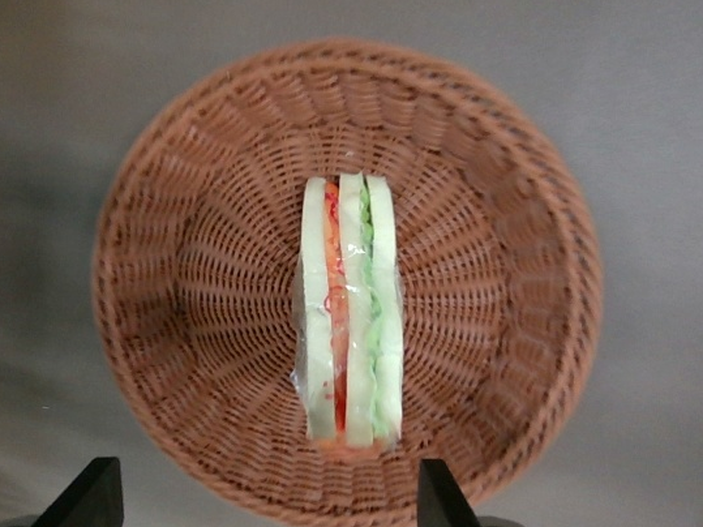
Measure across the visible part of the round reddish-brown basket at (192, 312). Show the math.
Physical size ≈ 29.6 cm
Edges: (110, 366), (586, 207)
Size in pixels = √((586 − 110)² + (366 − 207)²) = 502 px
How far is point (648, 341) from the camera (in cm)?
31.7
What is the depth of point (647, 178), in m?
0.29
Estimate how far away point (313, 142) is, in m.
0.31
